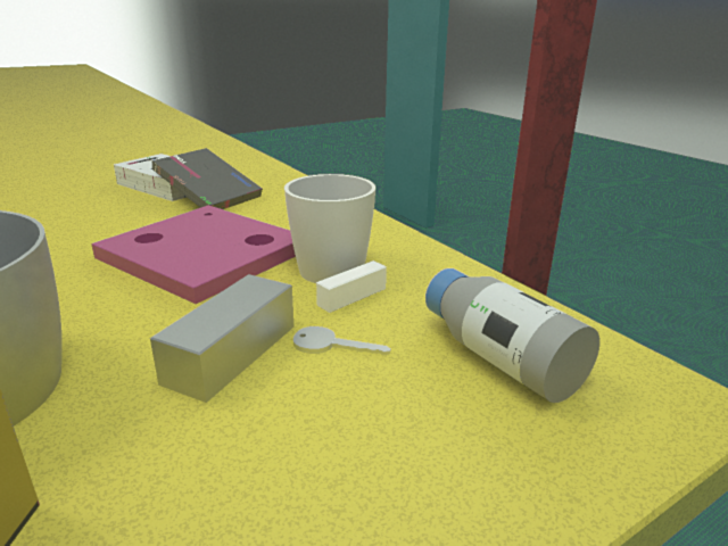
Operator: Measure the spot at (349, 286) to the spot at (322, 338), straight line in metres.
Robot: 0.050
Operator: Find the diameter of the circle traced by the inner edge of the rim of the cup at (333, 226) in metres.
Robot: 0.059
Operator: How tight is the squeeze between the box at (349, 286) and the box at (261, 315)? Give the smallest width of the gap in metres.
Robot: 0.027
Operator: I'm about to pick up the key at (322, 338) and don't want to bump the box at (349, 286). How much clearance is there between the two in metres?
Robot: 0.023
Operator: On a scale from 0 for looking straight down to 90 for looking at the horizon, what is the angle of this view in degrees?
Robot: 64
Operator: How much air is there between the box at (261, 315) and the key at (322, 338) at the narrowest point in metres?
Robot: 0.007
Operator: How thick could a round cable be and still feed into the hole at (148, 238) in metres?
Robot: 0.022
